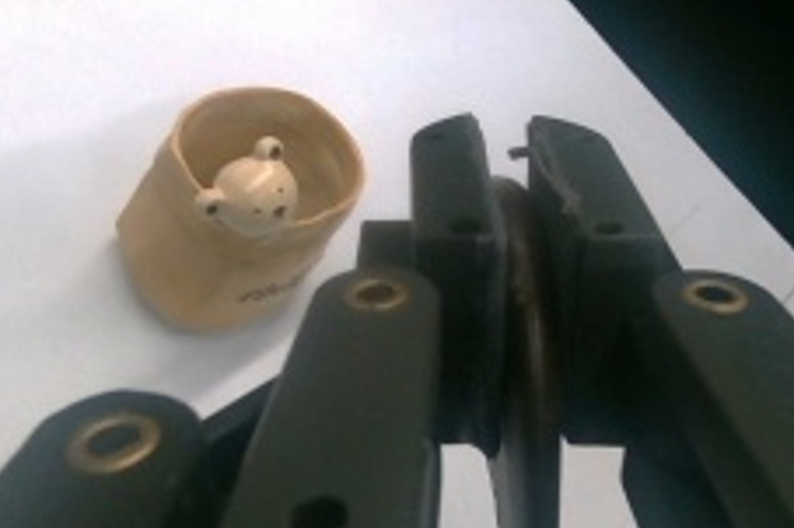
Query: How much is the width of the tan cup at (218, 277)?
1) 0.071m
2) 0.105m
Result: 1
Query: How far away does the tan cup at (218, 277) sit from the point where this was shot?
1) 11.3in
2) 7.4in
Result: 1
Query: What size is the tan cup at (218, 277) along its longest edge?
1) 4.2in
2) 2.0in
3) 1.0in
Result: 1
